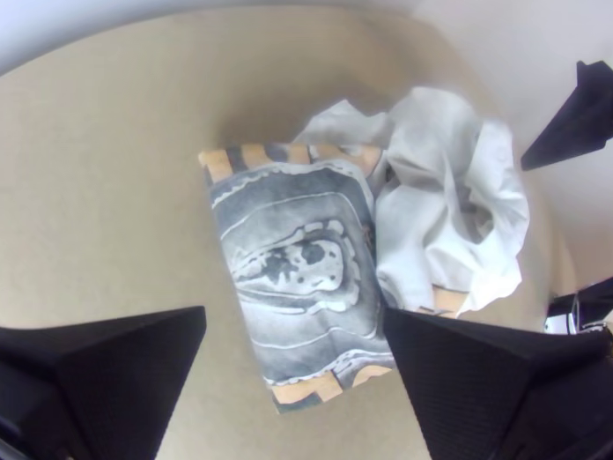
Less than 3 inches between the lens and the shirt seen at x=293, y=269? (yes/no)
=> no
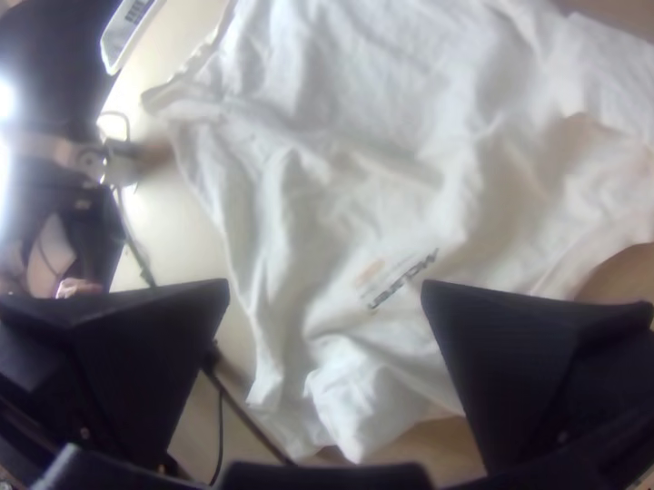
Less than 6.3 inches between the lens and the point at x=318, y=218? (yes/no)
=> no
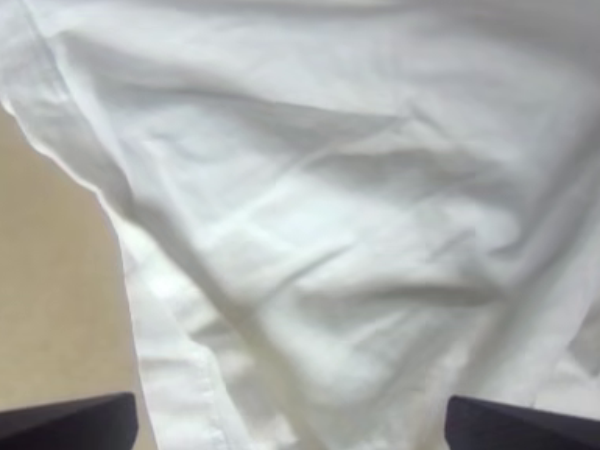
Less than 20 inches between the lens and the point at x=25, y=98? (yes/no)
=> yes
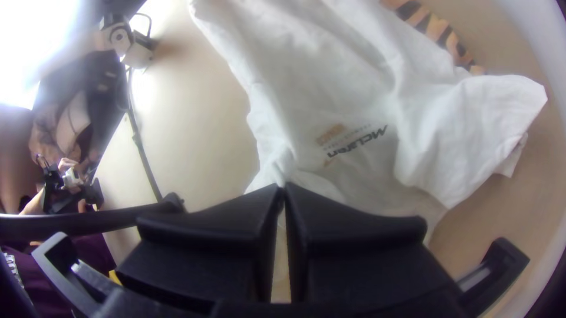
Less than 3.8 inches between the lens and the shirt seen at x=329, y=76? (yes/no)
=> no
